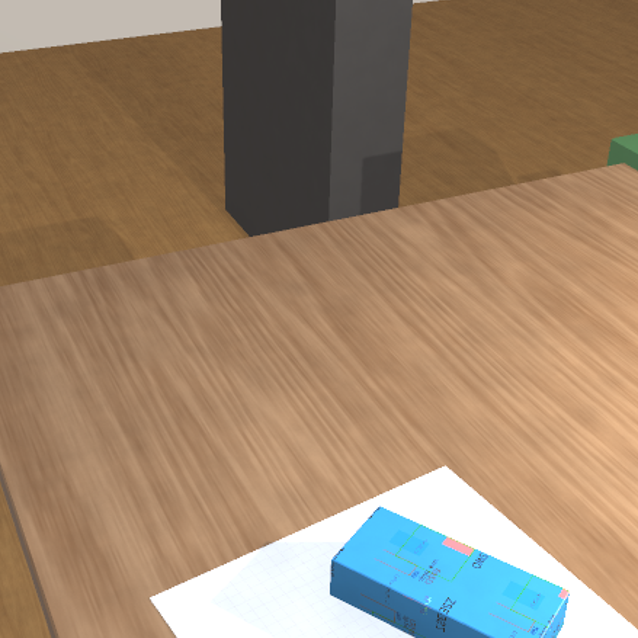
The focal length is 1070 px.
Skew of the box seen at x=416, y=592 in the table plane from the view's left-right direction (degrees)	33
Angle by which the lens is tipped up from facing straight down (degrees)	58
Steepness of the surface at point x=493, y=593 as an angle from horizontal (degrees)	0
